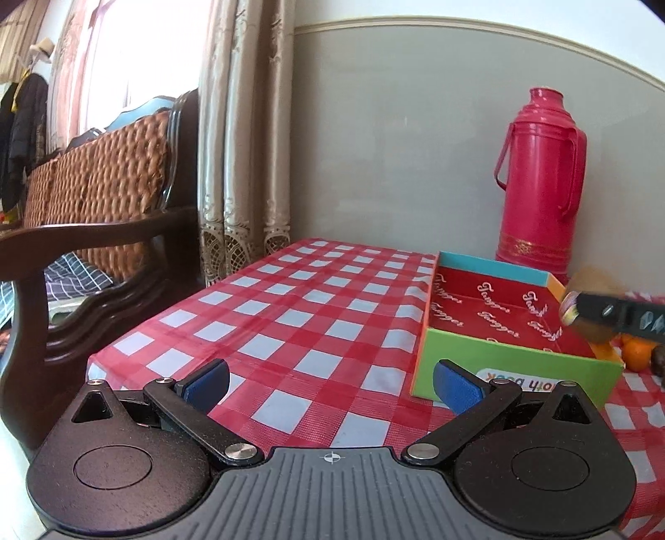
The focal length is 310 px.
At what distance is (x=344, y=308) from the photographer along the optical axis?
13.90 inches

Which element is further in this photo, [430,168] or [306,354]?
[430,168]

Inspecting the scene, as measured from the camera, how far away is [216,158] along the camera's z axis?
582 mm

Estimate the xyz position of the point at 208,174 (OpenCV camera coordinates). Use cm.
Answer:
(-26.5, -24.0, 59.6)

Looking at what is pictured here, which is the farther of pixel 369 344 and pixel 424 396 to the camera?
pixel 369 344

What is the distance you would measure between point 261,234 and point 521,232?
1.762 ft

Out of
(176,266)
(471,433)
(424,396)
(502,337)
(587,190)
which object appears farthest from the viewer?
(176,266)

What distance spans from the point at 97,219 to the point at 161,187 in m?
0.31

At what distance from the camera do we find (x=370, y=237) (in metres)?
0.68

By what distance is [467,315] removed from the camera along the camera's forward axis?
344mm

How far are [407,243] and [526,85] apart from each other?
459 mm

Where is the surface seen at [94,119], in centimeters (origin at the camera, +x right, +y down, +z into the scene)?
(-121.9, -85.9, 106.0)

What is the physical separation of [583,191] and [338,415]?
0.67 m

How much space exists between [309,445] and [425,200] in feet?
1.85

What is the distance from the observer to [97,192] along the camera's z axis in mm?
749

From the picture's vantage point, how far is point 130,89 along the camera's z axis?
917 mm

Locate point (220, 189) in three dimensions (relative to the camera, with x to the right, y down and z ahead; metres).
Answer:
(-0.236, -0.206, 0.605)

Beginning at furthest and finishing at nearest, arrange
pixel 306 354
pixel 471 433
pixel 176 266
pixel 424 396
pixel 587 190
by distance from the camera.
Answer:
pixel 176 266 → pixel 587 190 → pixel 306 354 → pixel 424 396 → pixel 471 433

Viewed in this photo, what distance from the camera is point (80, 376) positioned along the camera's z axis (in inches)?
16.94

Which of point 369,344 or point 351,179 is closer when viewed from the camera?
point 369,344

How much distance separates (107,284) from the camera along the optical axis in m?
0.65

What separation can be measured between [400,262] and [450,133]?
302mm

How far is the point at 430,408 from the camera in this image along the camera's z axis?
0.20m
